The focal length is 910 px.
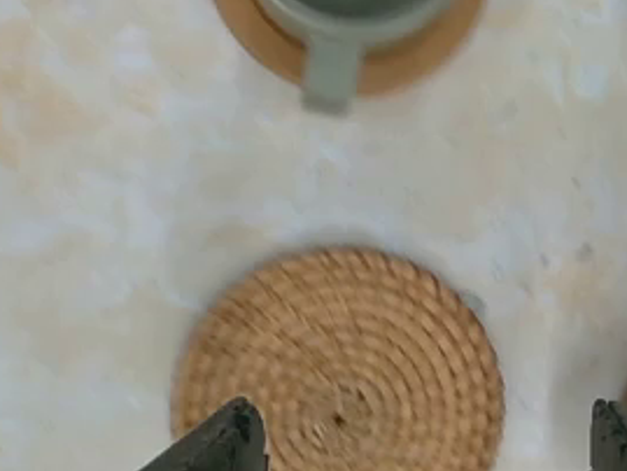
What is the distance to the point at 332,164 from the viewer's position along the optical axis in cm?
29.8

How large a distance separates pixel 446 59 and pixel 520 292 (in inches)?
3.16

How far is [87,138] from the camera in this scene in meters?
0.296

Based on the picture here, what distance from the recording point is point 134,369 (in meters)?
0.296

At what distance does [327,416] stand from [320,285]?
42 mm

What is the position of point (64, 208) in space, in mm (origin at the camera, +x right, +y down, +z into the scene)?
(-77, -8, 296)

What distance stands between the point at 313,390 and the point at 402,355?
0.101 ft

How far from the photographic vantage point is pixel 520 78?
0.301m

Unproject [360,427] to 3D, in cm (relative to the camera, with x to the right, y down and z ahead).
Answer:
(1.5, 6.3, 29.3)

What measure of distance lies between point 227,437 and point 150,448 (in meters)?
0.180

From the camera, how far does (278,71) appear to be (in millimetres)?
293

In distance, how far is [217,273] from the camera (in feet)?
0.974

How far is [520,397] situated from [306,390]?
7.3 cm

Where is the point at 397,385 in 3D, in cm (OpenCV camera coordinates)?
(2.8, 4.9, 29.4)

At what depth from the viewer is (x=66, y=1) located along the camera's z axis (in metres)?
0.296

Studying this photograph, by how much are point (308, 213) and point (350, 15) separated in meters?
0.063

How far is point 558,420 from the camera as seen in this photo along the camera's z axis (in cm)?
30.0

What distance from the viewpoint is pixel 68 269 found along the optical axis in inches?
11.63
